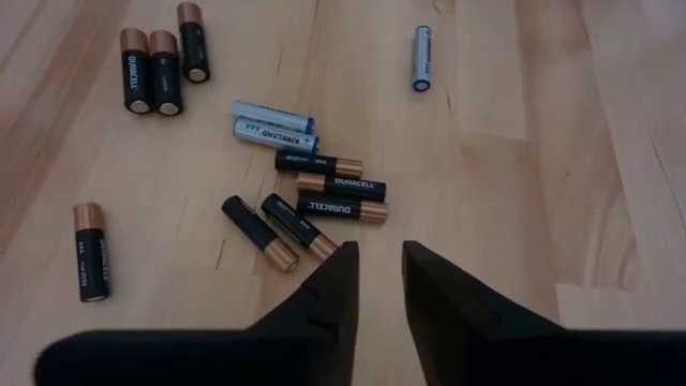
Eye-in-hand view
Measured along the approach axis, the fingertips are short of the batteries at pixel x=321, y=199 by 56 millimetres.
Taken left-right from the claw, the batteries at pixel x=321, y=199 is located 22 millimetres left.
